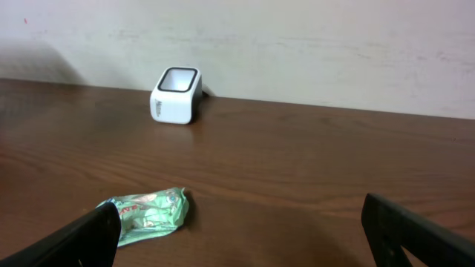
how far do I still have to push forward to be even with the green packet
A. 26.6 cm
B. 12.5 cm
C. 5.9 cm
B
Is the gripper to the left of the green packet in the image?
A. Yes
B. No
B
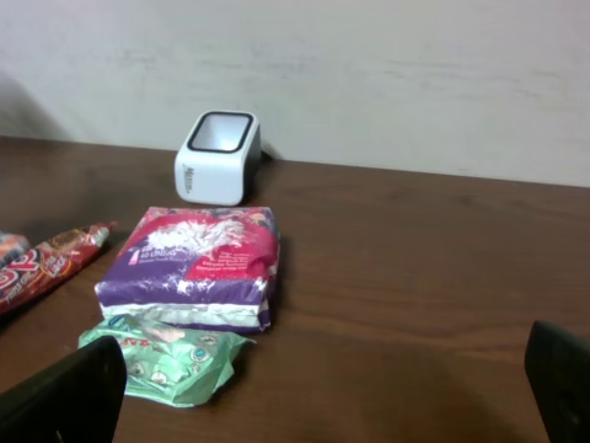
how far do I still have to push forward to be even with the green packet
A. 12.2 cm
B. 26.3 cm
A
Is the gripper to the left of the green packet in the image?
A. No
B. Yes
A
